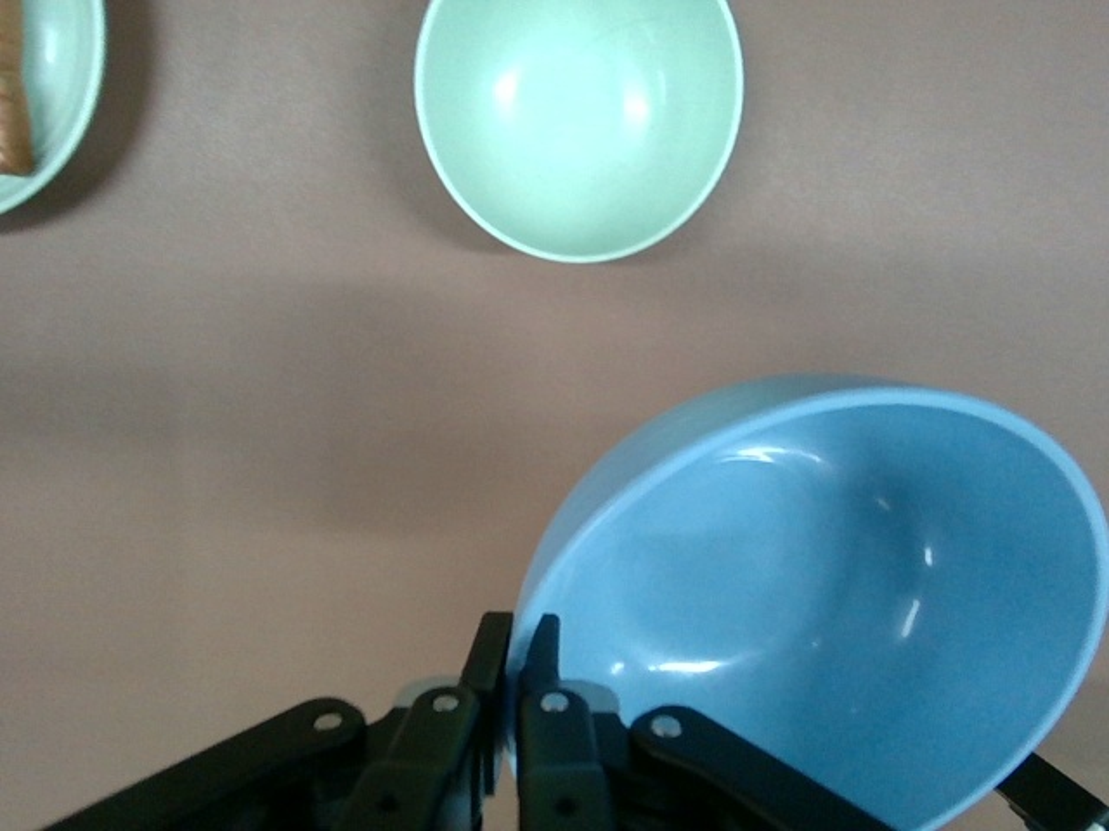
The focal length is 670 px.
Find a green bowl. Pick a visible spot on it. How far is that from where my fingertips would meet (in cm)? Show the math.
Where the fingertips would meet: pixel (517, 676), depth ≈ 16.4 cm
Green bowl: pixel (579, 120), depth ≈ 31.8 cm
Ahead = object depth − fingertip depth = 31.8 − 16.4 = 15.4 cm
Right of the fingertips ≈ 2.0 cm
Down from the fingertips ≈ -20.6 cm
Distance = √(ahead² + right² + down²) = √(15.4² + 2.0² + (-20.6)²) = 25.8 cm
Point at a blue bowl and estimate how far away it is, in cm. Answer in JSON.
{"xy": [849, 566], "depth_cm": 18.2}
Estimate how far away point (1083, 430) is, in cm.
41.4
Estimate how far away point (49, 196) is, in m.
0.315
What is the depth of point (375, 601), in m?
0.404
